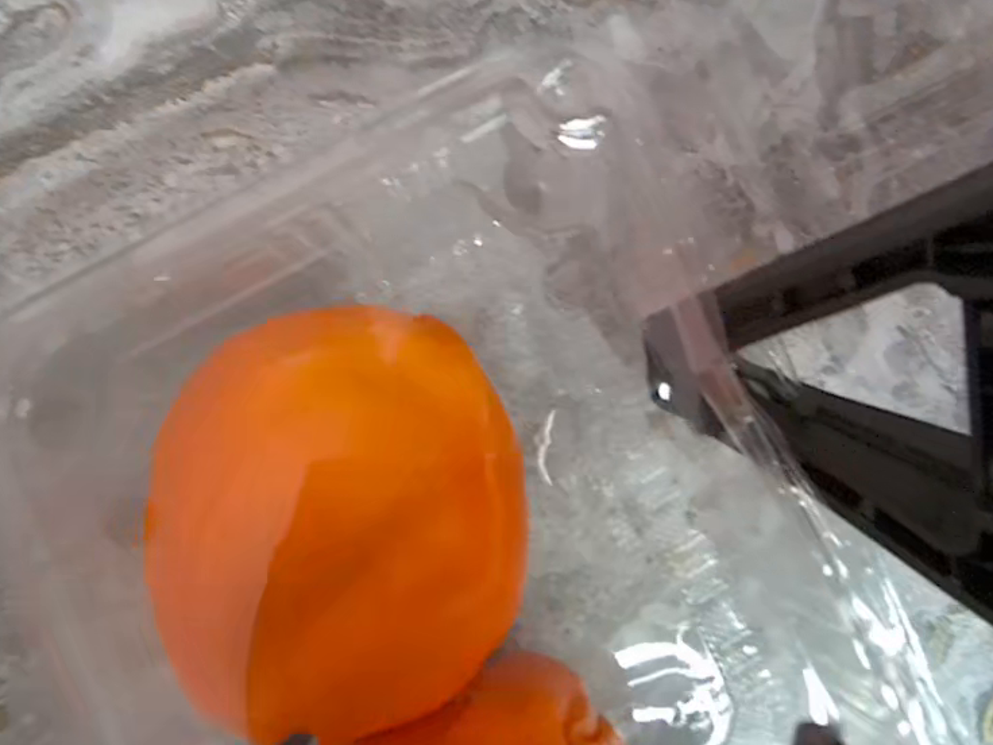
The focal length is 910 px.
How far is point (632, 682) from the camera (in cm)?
22.7
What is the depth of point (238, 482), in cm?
15.5
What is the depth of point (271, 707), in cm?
15.2
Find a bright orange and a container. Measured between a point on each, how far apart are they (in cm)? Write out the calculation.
Bright orange: pixel (331, 536), depth ~ 15.3 cm
Container: pixel (493, 211), depth ~ 25.5 cm
Gap in the image plane ~ 5.9 cm
Depth gap = 25.5 - 15.3 = 10.2 cm
Distance = sqrt(gap in the image plane**2 + depth gap**2) = sqrt(5.9**2 + 10.2**2) = 11.8 cm
